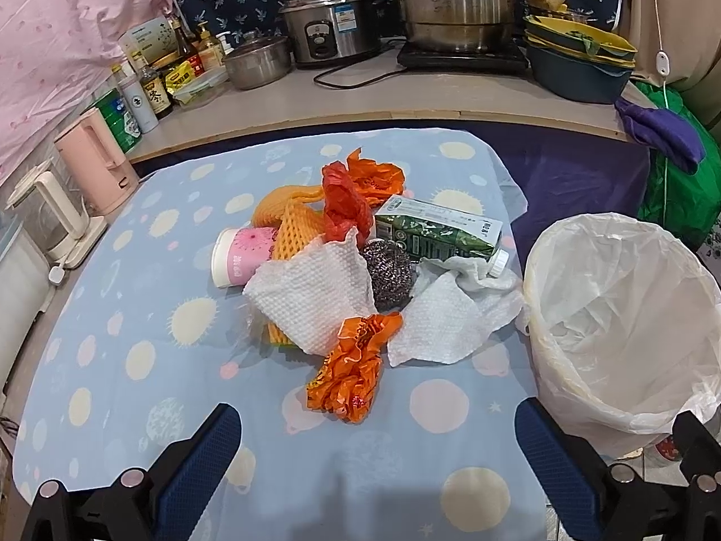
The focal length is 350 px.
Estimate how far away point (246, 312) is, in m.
0.346
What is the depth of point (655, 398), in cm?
29.6
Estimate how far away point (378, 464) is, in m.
0.247
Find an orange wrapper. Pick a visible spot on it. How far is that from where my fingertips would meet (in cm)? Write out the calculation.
Where the fingertips would meet: pixel (374, 392), depth ≈ 13.1 cm
Orange wrapper: pixel (341, 388), depth ≈ 25.7 cm
Forward = object depth − fingertip depth = 25.7 − 13.1 = 12.6 cm
Right of the fingertips ≈ -2.6 cm
Down from the fingertips ≈ 3.0 cm
Total distance = √(forward² + right² + down²) = √(12.6² + (-2.6)² + 3.0²) = 13.2 cm
